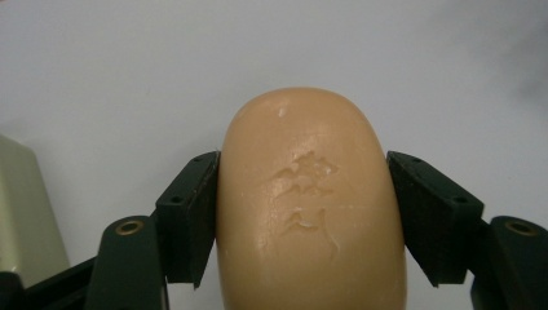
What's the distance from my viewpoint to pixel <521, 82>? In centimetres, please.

20.8 cm

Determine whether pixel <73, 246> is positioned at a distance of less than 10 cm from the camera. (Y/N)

N

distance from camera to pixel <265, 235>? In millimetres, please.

72 mm

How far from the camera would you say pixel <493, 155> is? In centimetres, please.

18.0 cm

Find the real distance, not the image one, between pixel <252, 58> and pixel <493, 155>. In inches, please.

7.2 in

